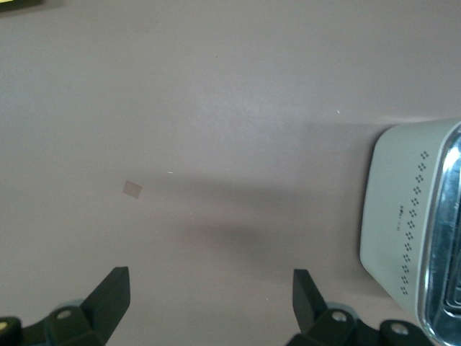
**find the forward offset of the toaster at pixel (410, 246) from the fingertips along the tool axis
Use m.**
0.144 m

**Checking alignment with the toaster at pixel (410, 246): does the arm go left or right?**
right

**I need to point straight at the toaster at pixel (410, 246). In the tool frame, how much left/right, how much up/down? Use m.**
right: 0.215 m, down: 0.039 m

